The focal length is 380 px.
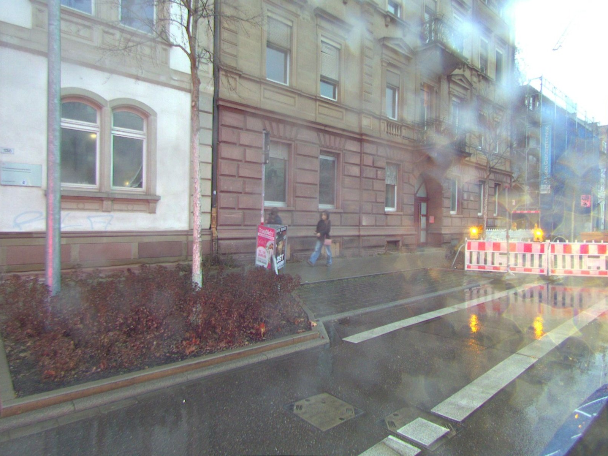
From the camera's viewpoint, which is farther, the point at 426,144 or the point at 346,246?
the point at 426,144

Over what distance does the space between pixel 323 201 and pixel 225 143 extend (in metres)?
4.28

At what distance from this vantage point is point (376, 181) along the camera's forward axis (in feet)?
47.5

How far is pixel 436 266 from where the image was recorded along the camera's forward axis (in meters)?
12.1

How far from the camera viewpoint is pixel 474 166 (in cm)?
2018

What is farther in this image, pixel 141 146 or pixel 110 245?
pixel 141 146

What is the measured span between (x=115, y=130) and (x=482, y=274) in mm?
10511

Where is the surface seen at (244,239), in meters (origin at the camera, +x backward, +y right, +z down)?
(-10.52, -1.68, 0.32)

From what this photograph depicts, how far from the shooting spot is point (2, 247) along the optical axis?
6.89 metres

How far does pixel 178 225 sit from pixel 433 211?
43.2 feet

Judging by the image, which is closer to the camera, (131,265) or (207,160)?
(131,265)

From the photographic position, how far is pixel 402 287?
8.77m

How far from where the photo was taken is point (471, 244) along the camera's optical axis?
11.8 meters

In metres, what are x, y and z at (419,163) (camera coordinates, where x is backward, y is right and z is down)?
(-16.53, 4.98, -2.67)

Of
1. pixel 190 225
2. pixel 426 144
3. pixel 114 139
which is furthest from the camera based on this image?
pixel 426 144

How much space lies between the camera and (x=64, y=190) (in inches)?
295

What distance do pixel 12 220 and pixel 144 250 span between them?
2603 millimetres

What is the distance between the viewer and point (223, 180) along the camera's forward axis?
32.9ft

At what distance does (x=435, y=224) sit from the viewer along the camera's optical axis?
60.7 feet

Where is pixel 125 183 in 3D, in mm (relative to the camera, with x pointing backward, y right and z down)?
(-8668, -4208, -1006)

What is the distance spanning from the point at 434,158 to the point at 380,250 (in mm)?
5330

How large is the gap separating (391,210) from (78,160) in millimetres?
11043

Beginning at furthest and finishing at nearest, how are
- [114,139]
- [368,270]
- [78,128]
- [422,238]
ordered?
[422,238] → [368,270] → [114,139] → [78,128]
